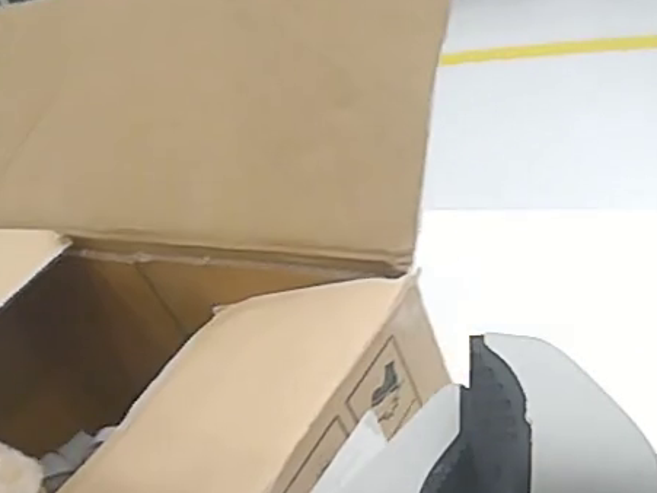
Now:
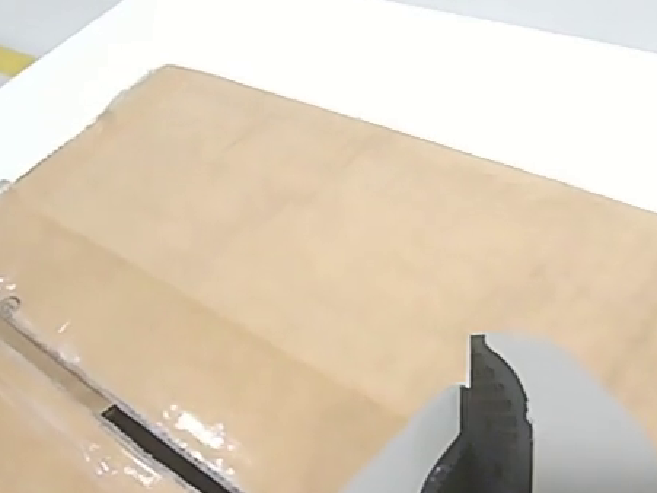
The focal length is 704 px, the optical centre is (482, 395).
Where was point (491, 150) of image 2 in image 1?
hidden
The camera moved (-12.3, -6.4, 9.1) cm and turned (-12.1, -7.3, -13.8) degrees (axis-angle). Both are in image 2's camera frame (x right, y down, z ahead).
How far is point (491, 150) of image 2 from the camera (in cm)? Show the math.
Same point in image 1: hidden, so can't triangulate
Depth by eye ≈ 46.4 cm
